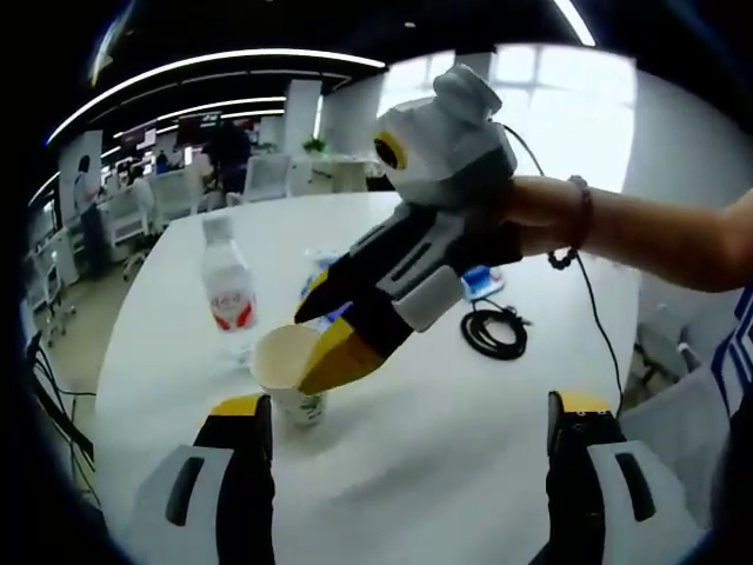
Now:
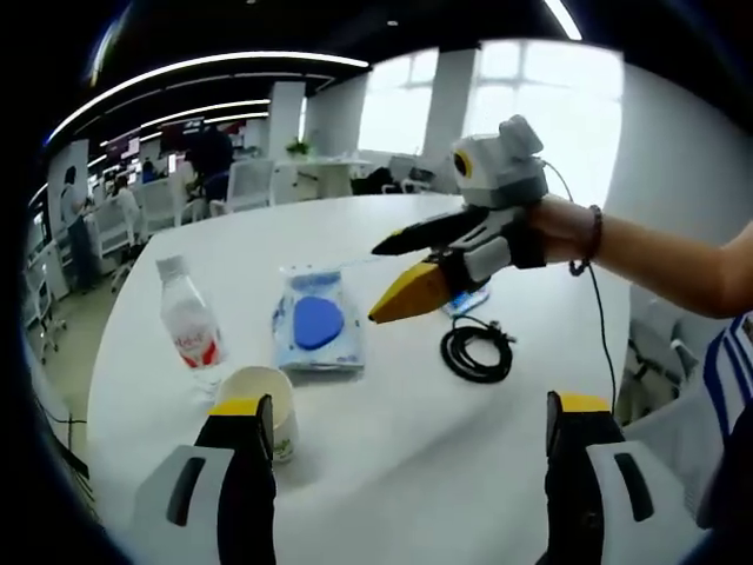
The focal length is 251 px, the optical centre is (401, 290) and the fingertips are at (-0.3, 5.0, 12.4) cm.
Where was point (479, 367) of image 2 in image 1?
[497, 345]
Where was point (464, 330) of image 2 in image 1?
[481, 312]
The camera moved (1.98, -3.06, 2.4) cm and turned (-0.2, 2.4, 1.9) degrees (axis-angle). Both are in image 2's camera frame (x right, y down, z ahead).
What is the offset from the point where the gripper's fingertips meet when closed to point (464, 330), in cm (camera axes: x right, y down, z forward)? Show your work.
Same point in image 1: (481, 312)
Lens distortion: small
Without the rotation = (481, 312) rotated by (0.2, -2.4, -1.9) degrees = (470, 308)
Shift in y = 308 - 330 = -22 px
Pixels from centre = 308 - 290 = 18 px
Depth = (focal length * move down - pixels from centre * move ahead) / shift = (251 * (-3.06) - 18 * 2.4) / (-22) = (-768.06 - 43.2) / (-22) = -811.26 / (-22) = 36.9 cm
Right of the camera ~ 9.5 cm
Down from the camera ~ 6.0 cm
Offset = (right, down, depth) - fingertips = (9.5, 6.0, 36.9) - (-0.3, 5.0, 12.4) = (9.8, 1.0, 24.5) cm
Between the fingers? no
